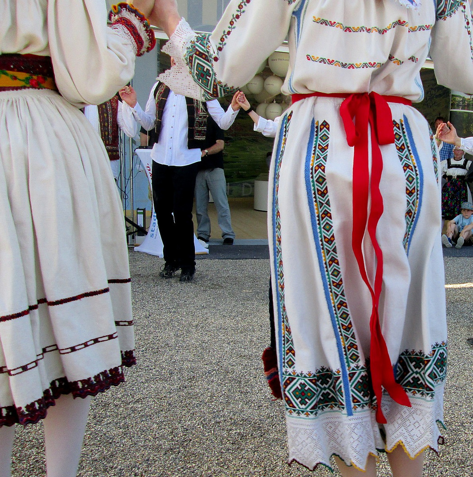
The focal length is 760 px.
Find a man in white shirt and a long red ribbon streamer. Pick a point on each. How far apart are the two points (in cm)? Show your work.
Man in white shirt: pixel (175, 165), depth ≈ 490.7 cm
Long red ribbon streamer: pixel (368, 220), depth ≈ 189.8 cm
Difference in the image plane ≈ 83.8 cm
Depth difference = 490.7 − 189.8 = 300.9 cm
Straight-line distance = √(difference in the image plane² + depth difference²) = √(83.8² + 300.9²) = 312.4 cm
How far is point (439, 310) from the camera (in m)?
1.995
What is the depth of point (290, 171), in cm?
195.6
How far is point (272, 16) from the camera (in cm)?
193.9
